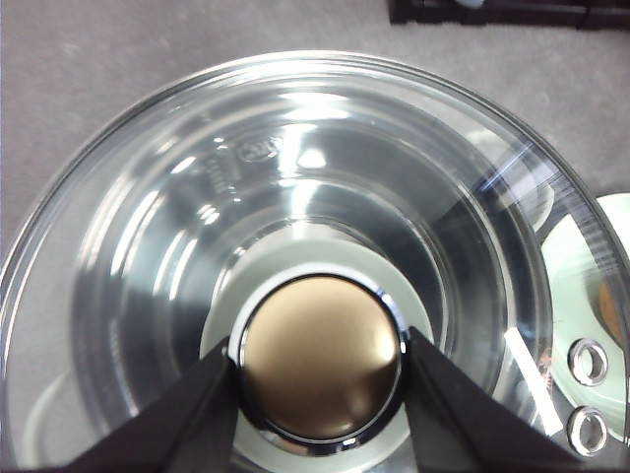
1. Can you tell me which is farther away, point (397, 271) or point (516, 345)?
Point (516, 345).
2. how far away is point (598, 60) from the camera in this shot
44.2 centimeters.
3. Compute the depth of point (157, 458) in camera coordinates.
7.0 centimeters.
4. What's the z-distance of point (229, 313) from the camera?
12.7 centimeters.
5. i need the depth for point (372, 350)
11.0 centimeters.
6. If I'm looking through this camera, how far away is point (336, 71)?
18.8 centimeters.
